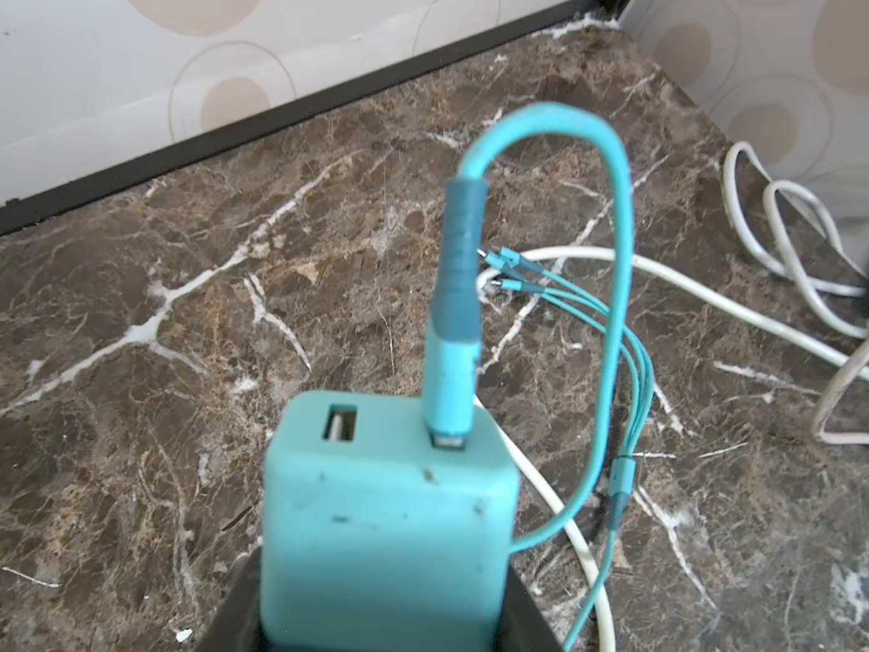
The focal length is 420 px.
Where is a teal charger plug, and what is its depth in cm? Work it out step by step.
Position in the image: (389, 515)
Endpoints: (264, 537), (507, 557)
Span in pixels = √((507 − 264)² + (557 − 537)²) = 244 px
True span ≈ 3.8 cm
Distance = focal length × true span / span in pixels = 420 × 3.8 / 244 = 6.5 cm
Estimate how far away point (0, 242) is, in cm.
25.4
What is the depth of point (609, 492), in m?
0.25
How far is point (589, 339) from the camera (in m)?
0.29
